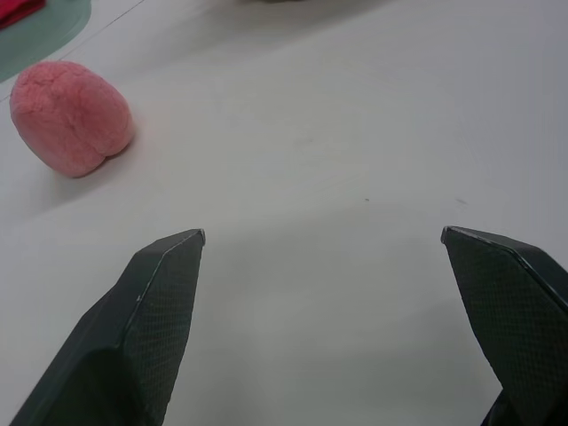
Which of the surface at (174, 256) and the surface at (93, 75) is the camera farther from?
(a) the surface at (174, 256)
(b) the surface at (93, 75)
(b)
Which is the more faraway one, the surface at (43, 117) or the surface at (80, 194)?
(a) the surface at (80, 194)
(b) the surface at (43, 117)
(a)
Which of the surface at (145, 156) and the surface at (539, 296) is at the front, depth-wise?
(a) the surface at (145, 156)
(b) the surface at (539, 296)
(b)
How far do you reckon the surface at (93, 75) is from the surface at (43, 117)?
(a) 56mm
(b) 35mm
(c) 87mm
(b)
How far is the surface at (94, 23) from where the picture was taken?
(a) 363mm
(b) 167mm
(a)
